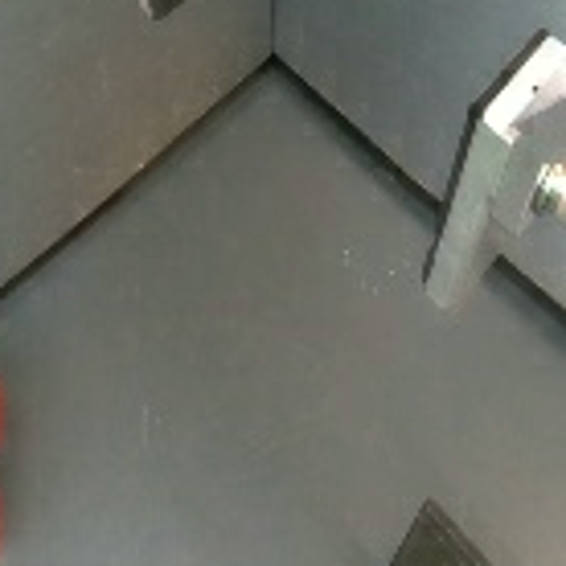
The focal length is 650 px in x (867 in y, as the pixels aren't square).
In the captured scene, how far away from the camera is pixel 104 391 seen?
309mm

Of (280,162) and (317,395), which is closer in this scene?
(317,395)

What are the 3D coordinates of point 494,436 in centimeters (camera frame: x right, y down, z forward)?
(9.8, 5.3, 30.6)

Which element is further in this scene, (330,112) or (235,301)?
(330,112)

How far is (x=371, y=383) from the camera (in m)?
0.316

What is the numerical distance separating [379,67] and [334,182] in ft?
0.186

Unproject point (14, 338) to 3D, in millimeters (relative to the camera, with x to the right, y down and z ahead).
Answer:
(-135, 21, 319)

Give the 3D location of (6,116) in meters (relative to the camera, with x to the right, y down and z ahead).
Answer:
(-0.141, -0.063, 0.317)

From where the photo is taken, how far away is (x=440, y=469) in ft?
0.978

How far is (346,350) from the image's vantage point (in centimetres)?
32.3

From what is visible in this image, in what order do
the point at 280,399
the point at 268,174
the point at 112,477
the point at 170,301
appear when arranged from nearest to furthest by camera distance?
1. the point at 112,477
2. the point at 280,399
3. the point at 170,301
4. the point at 268,174

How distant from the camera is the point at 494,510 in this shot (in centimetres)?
29.1

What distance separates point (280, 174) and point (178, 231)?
0.214 ft

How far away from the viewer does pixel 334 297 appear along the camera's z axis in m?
0.337

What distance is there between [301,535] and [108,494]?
3.40 inches

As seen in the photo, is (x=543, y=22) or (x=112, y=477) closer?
(x=112, y=477)

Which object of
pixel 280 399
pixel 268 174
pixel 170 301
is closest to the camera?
pixel 280 399

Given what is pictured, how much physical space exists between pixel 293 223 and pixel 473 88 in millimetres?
110

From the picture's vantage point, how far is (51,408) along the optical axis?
0.996 feet

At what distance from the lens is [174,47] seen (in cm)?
36.6

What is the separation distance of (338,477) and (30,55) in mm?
220

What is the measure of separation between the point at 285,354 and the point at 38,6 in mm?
185

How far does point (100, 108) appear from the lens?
344mm
